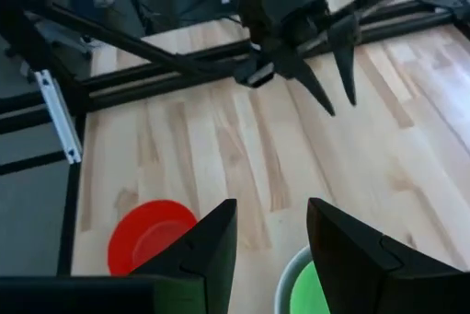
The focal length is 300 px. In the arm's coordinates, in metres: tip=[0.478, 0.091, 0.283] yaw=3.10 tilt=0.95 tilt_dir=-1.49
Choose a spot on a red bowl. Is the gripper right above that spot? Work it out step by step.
Red bowl: at (145, 236)
Where the gripper would land: (301, 311)
Gap right in the picture ≈ -0.205 m
Gap up in the picture ≈ 0.101 m
Picture right, in the arm's axes = (cos(yaw), sin(yaw)) = (cos(3.10), sin(3.10)) = (-0.999, 0.042)
Picture up, in the arm's axes = (-sin(yaw), cos(yaw)) = (-0.042, -0.999)
Move = gap right × picture right + gap up × picture up = -0.205 × (-0.999, 0.042) + 0.101 × (-0.042, -0.999) = (0.201, -0.110) m
New position = tip + move = (0.478, 0.091) + (0.201, -0.110) = (0.679, -0.019) m
Distance to move = √(0.201² + (-0.110)²) = 0.229 m
Lined up (within 0.02 m)? 0.229 ≥ 0.02, so no
